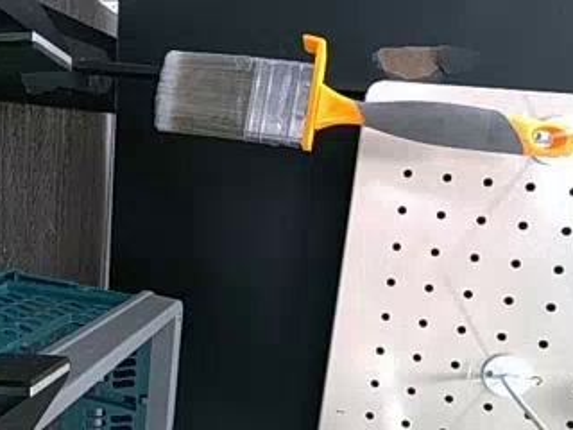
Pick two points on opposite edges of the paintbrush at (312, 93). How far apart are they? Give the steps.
Physical size ≈ 26.2 cm
Opposite edges: (161, 72), (572, 131)
Size in pixels = √((572 − 161)² + (131 − 72)²) = 415 px
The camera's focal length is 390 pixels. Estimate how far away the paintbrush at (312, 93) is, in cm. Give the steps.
Distance from the camera = focal length × physical size ÷ size in pixels = 390 × 26.2 ÷ 415 = 24.6 cm
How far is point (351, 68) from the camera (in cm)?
33.4
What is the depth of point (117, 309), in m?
0.26
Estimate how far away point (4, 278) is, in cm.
30.2
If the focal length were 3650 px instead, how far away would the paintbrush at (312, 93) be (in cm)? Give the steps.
Distance from the camera = focal length × physical size ÷ size in pixels = 3650 × 26.2 ÷ 415 = 230.4 cm
